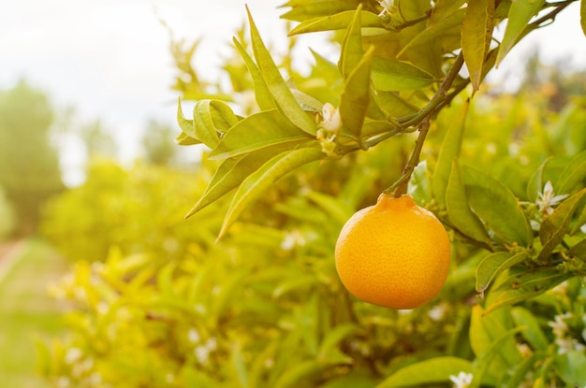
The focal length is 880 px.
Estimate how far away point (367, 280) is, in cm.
54.7
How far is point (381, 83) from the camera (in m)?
0.60
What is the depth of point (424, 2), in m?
0.60
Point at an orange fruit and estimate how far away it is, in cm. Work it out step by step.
Pixel: (393, 253)
Opposite edges: (338, 239), (448, 268)
Size in pixels = √((448 − 338)² + (268 − 239)²) = 114 px
Actual size ≈ 7.2 cm
Depth = focal length × actual size ÷ size in pixels = 880 × 7.2 ÷ 114 = 55.6 cm
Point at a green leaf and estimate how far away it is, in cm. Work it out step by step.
Pixel: (278, 83)
Opposite edges: (246, 7), (312, 135)
Size in pixels = √((312 − 246)² + (135 − 7)²) = 144 px
Actual size ≈ 8.6 cm
Depth = focal length × actual size ÷ size in pixels = 880 × 8.6 ÷ 144 = 52.6 cm
